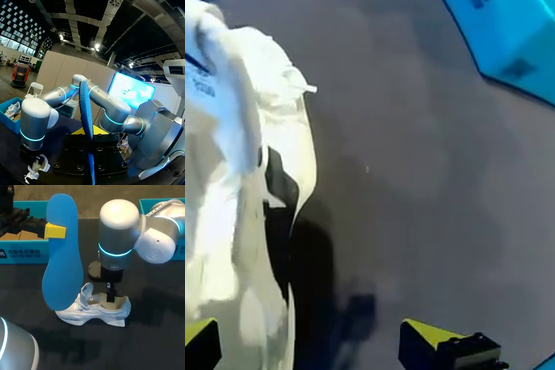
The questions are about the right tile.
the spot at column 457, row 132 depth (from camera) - 0.253 metres.
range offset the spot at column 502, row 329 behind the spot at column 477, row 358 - 0.171 metres.
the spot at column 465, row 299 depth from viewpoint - 0.222 metres.
